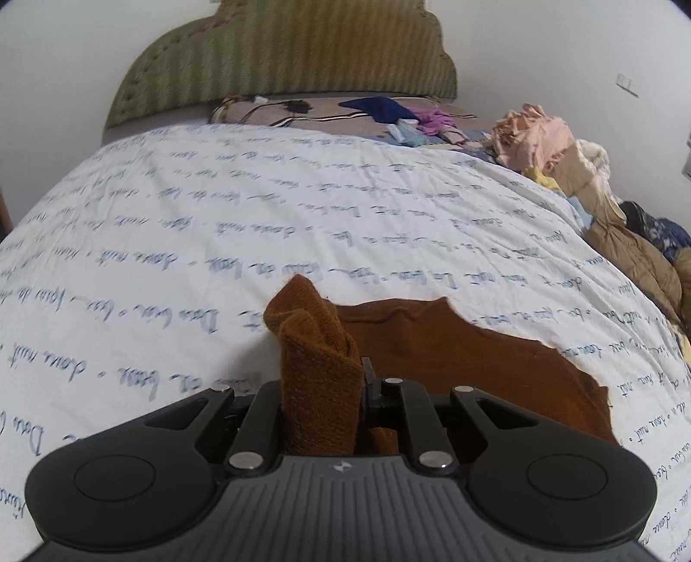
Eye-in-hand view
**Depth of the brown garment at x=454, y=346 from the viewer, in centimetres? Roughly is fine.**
About 29 cm.

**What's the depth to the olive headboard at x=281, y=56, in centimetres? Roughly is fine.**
Its depth is about 100 cm.

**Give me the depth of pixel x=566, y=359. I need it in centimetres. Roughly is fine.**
Somewhere near 30 cm.

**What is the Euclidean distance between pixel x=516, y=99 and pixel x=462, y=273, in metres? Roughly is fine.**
They're about 2.06 m apart.

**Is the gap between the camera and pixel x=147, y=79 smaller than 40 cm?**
no

